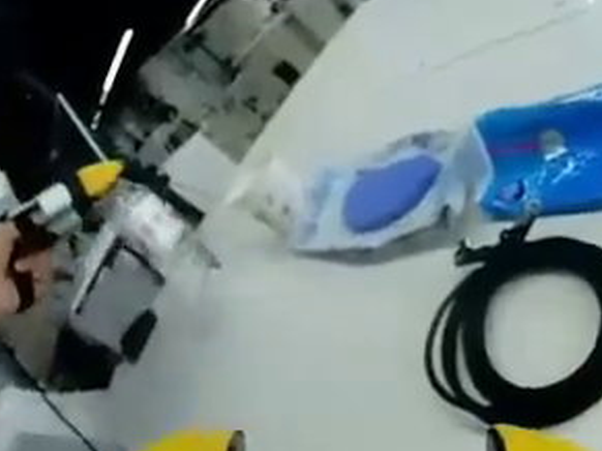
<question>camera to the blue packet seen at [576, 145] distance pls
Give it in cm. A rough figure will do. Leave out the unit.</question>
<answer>23</answer>
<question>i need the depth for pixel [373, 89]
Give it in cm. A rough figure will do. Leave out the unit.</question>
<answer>59</answer>
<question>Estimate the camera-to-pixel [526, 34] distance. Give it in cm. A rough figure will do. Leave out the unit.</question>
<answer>37</answer>
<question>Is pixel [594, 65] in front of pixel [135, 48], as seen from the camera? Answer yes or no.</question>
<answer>Yes.</answer>
